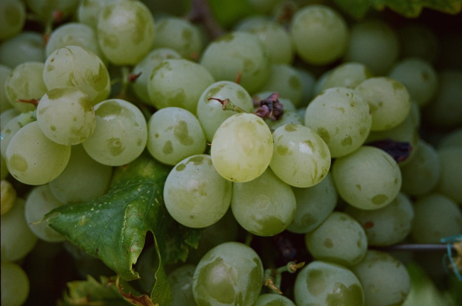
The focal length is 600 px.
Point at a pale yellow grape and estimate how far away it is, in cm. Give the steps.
Position in the image: (241, 147)
Edges: (232, 180), (252, 114)
Apparent size = √((252 − 232)² + (180 − 114)²) = 69 px
Real size ≈ 1.7 cm
Distance = focal length × real size / apparent size = 600 × 1.7 / 69 = 14.8 cm
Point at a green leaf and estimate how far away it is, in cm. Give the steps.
Position in the image: (126, 221)
Edges: (49, 222), (197, 229)
Apparent size = √((197 − 49)² + (229 − 222)²) = 148 px
Real size ≈ 4.1 cm
Distance = focal length × real size / apparent size = 600 × 4.1 / 148 = 16.6 cm
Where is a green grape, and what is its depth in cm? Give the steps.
Position in the image: (197, 192)
Edges: (188, 157), (204, 227)
Apparent size = √((204 − 188)² + (227 − 157)²) = 72 px
Real size ≈ 1.9 cm
Distance = focal length × real size / apparent size = 600 × 1.9 / 72 = 15.8 cm
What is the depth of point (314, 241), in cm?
17.8
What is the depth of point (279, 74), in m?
0.207
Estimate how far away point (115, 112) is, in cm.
16.5
